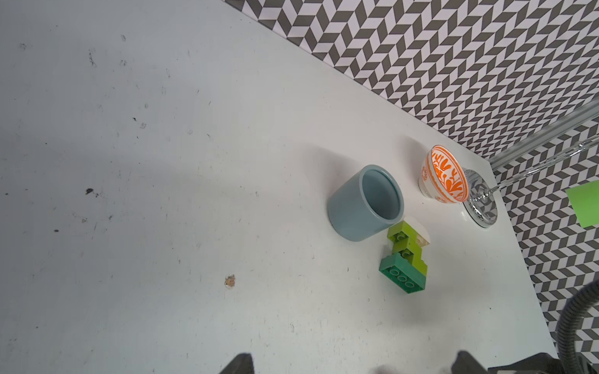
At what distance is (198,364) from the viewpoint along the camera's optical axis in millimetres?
217

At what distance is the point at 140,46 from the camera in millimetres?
331

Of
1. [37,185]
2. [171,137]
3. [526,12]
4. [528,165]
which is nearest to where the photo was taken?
[37,185]

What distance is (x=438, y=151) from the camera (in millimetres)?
491

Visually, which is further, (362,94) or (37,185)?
(362,94)

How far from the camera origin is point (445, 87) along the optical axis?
56.3 centimetres

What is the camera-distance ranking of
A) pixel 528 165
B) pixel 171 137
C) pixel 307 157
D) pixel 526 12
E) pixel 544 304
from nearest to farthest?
pixel 171 137 < pixel 307 157 < pixel 526 12 < pixel 544 304 < pixel 528 165

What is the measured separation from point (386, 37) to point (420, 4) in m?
0.07

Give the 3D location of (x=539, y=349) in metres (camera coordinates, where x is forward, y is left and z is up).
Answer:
(0.472, -0.536, -0.341)

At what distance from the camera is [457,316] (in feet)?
1.28

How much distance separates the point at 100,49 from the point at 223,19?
0.18 m

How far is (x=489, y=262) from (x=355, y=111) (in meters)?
0.43

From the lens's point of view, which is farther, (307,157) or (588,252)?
(588,252)

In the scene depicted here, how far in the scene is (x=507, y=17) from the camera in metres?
0.45

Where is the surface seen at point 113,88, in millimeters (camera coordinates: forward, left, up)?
(294, 177, 87)

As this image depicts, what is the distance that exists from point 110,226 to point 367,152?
0.37 meters

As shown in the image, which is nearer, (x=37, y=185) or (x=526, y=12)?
(x=37, y=185)

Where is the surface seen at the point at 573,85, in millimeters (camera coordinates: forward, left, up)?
(556, -669, 240)

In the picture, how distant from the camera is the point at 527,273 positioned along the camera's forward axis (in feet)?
1.94

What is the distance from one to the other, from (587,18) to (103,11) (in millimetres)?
770

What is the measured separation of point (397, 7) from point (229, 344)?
517mm

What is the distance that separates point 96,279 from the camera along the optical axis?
0.713 ft

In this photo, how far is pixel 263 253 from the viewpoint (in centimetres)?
28.6
